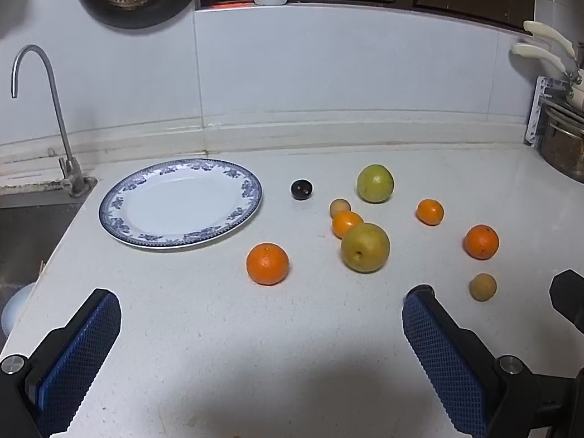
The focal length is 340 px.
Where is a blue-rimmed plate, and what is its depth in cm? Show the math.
Location: (186, 202)
Endpoints: (99, 214), (261, 192)
Apparent size = √((261 - 99)² + (214 - 192)²) = 163 px
Real size ≈ 22.0 cm
Depth = focal length × real size / apparent size = 340 × 22.0 / 163 = 45.9 cm
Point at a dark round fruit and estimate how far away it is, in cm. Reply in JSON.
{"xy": [300, 189], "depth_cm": 44.9}
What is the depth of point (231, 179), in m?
0.498
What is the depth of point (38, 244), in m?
0.539
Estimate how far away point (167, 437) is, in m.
0.193
